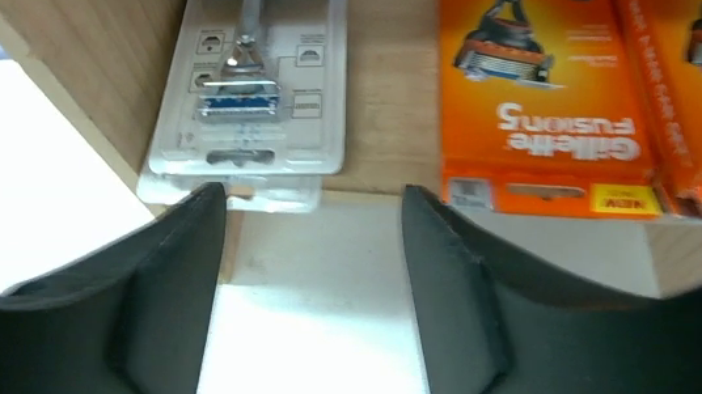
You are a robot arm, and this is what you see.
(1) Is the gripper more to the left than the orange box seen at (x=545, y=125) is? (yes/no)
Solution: Yes
